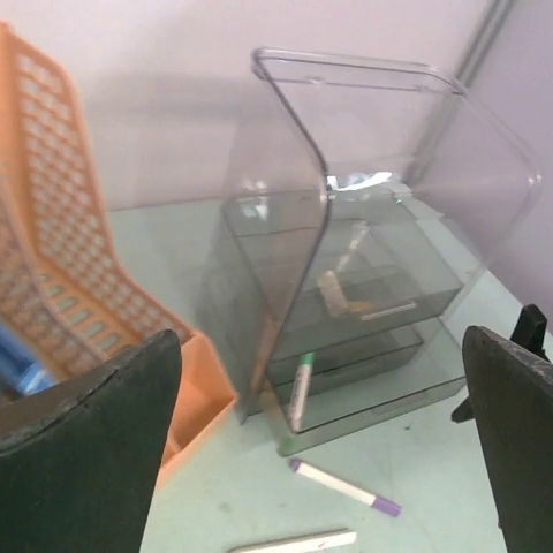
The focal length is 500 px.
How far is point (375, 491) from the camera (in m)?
0.53
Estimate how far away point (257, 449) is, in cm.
52.0
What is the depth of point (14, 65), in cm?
43.0
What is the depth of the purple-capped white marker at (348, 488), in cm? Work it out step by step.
True size ≈ 12.7 cm
Edge pixels: (290, 462), (400, 512)
Apparent size = √((400 − 290)² + (512 − 462)²) = 121 px
Depth = focal length × true size / apparent size = 500 × 12.7 / 121 = 52.5 cm
